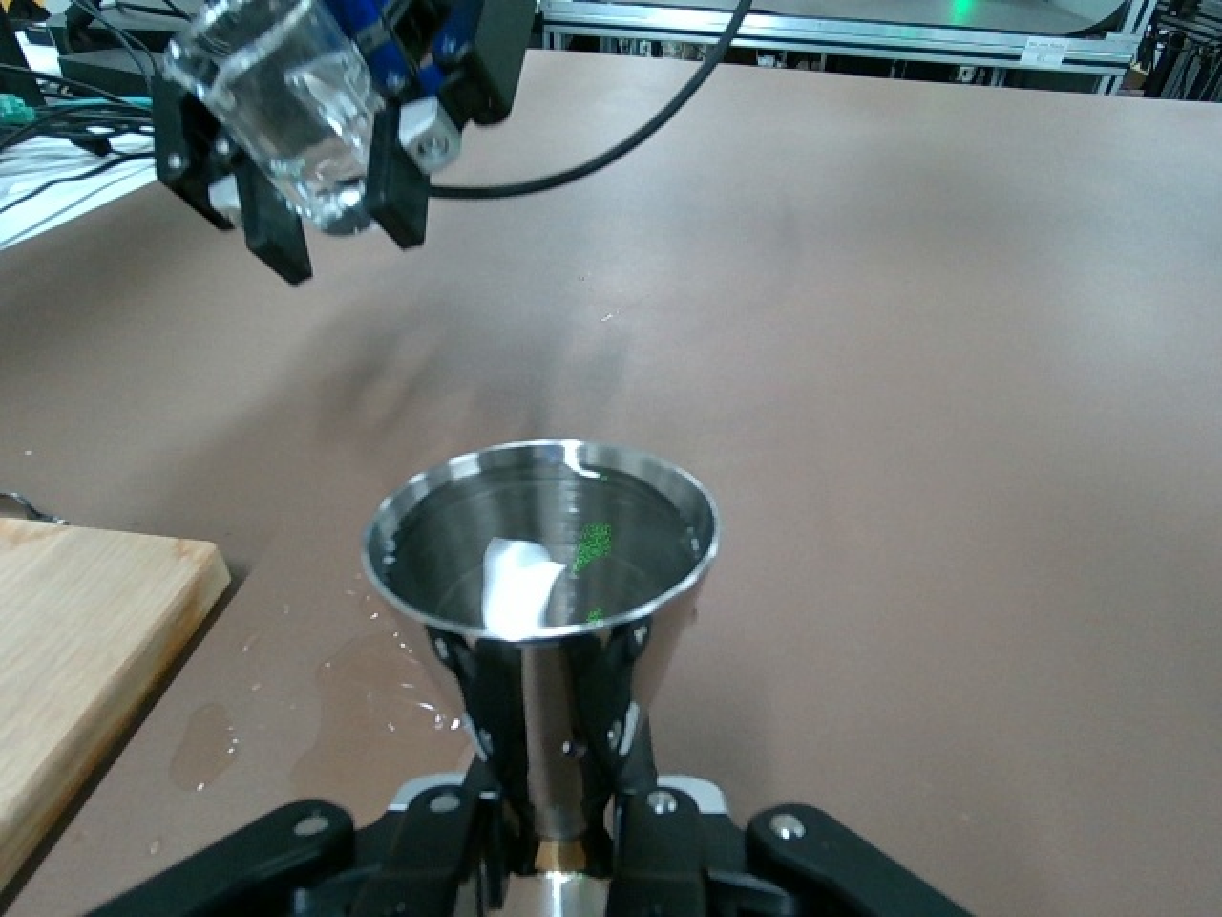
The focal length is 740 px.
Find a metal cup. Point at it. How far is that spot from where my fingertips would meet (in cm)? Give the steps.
Where the fingertips would meet: at (571, 745), depth ≈ 16.4 cm
Metal cup: at (548, 562), depth ≈ 11.9 cm
Ahead = object depth − fingertip depth = 11.9 − 16.4 = -4.5 cm
Right of the fingertips ≈ -0.1 cm
Down from the fingertips ≈ -4.7 cm
Straight-line distance = √(ahead² + right² + down²) = √((-4.5)² + (-0.1)² + (-4.7)²) = 6.5 cm
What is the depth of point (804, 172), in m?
0.659
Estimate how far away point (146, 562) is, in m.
0.239
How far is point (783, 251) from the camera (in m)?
0.512
